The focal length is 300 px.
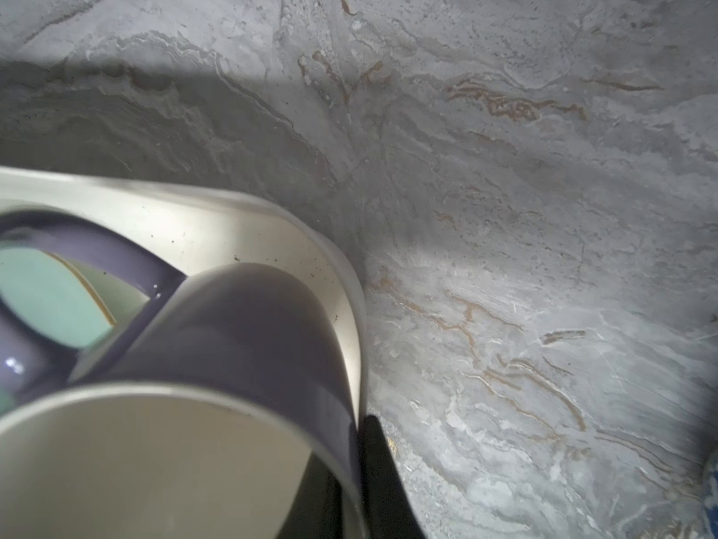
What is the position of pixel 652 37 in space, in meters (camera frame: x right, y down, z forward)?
(0.160, -0.118, 0.166)

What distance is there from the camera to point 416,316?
0.180 metres

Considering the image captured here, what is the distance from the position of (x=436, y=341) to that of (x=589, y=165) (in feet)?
0.410

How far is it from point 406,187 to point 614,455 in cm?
18.1

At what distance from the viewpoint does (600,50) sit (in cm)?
16.8

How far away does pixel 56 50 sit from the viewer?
0.193m

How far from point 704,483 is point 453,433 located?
13.1cm

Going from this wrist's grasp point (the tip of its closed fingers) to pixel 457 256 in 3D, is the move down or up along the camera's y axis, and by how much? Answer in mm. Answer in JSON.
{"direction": "up", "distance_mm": 55}

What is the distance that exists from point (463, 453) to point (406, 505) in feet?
0.453

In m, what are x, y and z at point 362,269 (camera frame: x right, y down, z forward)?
(0.002, 0.000, 0.181)

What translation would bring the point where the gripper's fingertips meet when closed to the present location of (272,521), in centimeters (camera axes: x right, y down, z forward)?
(-2.8, 4.1, 1.9)

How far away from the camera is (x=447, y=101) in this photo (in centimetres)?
17.5

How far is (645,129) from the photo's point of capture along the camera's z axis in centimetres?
16.8

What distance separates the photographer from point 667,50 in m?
0.166

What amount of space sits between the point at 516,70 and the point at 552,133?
0.039 metres

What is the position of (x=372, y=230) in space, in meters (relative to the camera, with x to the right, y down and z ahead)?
(0.008, -0.022, 0.180)

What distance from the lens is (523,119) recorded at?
17.2 centimetres

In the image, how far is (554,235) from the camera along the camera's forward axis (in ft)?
0.566

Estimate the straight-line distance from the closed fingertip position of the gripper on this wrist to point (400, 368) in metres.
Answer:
0.090

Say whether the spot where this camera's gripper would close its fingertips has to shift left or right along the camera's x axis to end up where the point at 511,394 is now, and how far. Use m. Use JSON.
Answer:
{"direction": "right", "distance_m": 0.091}

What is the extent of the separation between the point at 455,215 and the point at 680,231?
0.387 feet

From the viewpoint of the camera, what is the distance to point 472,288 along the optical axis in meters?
0.177
